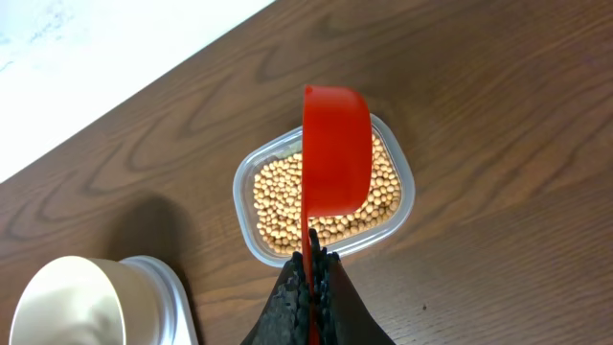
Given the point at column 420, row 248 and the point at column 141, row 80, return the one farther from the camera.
the point at column 141, row 80
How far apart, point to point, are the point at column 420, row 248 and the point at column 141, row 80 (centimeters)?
about 44.1 cm
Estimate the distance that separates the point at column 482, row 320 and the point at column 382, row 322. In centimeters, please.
about 8.9 cm
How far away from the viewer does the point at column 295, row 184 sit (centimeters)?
about 30.3 cm
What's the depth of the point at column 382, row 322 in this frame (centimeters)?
about 30.5 cm
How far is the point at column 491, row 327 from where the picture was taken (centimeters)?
about 27.4 cm
